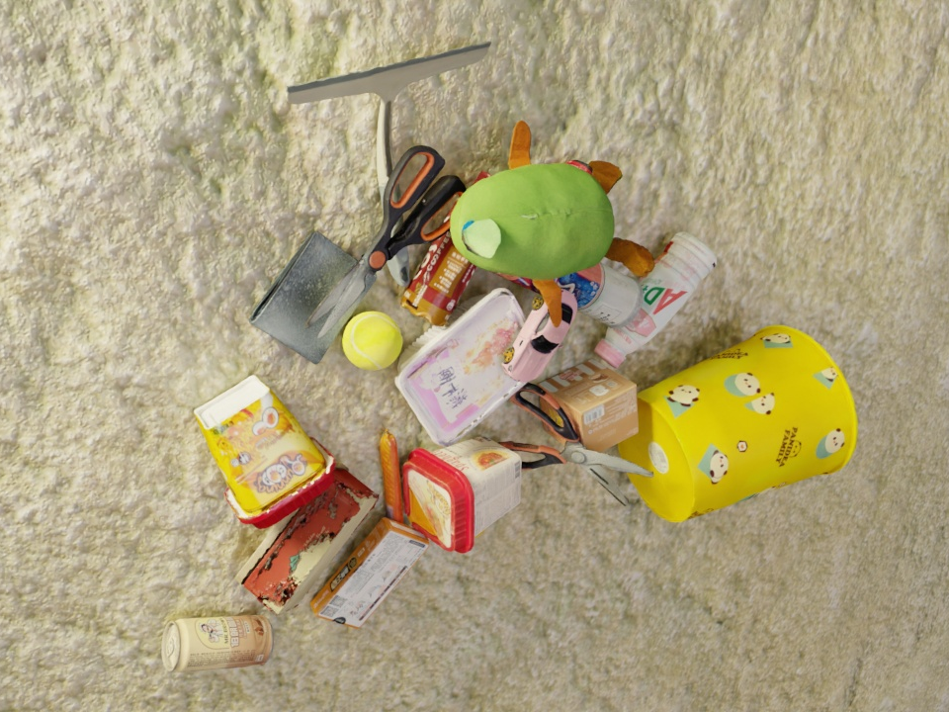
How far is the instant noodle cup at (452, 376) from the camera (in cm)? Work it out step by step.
Edge pixels: (401, 394), (524, 314)
Real size ≈ 17.5 cm
Size in pixels = √((524 − 401)² + (394 − 314)²) = 147 px
Focal length ≈ 910 px
Depth = focal length × real size ÷ size in pixels = 910 × 17.5 ÷ 147 = 108.3 cm
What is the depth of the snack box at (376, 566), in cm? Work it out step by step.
Edge pixels: (408, 526), (328, 620)
Real size ≈ 15.5 cm
Size in pixels = √((408 − 328)² + (620 − 526)²) = 123 px
Depth = focal length × real size ÷ size in pixels = 910 × 15.5 ÷ 123 = 114.7 cm
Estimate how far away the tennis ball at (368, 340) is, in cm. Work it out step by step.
Edge pixels: (341, 340), (403, 340)
Real size ≈ 6.8 cm
Size in pixels = 403 − 341 = 62 px
Depth = focal length × real size ÷ size in pixels = 910 × 6.8 ÷ 62 = 99.8 cm
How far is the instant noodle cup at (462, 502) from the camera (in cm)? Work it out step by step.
Edge pixels: (404, 495), (520, 495)
Real size ≈ 14.5 cm
Size in pixels = 520 − 404 = 116 px
Depth = focal length × real size ÷ size in pixels = 910 × 14.5 ÷ 116 = 113.8 cm
